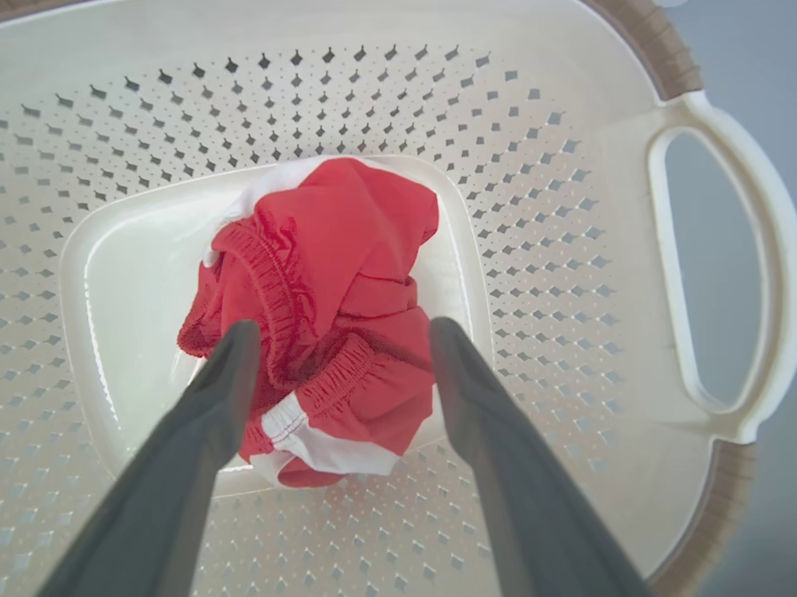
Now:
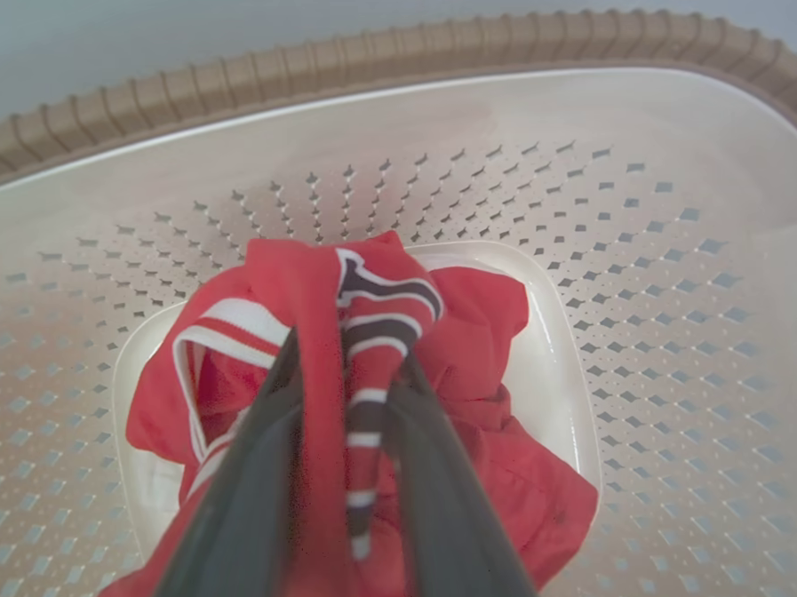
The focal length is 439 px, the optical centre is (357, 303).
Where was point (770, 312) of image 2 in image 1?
[609, 198]
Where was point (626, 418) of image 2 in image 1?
[513, 312]
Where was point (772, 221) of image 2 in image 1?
[609, 119]
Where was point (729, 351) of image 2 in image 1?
[583, 237]
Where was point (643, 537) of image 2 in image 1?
[520, 407]
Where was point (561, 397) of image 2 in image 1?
[466, 300]
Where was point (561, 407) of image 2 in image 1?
[466, 309]
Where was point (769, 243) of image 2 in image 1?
[608, 139]
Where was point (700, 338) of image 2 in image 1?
[564, 229]
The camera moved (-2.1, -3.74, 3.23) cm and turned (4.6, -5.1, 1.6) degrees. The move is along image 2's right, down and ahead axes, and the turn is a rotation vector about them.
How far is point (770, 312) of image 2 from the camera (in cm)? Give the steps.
In image 1: (609, 198)
Lens distortion: too large to triangulate
Depth by eye ≈ 15.0 cm
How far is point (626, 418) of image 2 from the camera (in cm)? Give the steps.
In image 1: (513, 312)
Lens distortion: small
Without the rotation = (513, 312) rotated by (-4.6, 5.1, -1.6) degrees = (560, 343)
Shift in y = 343 - 418 = -75 px
Pixels from centre = 343 - 303 = 40 px
Depth = (focal length · move down - pixels from centre · move ahead) / shift = (439 · (-3.74) - 40 · 3.23) / (-75) = (-1641.86 - 129.2) / (-75) = -1771.06 / (-75) = 23.6 cm
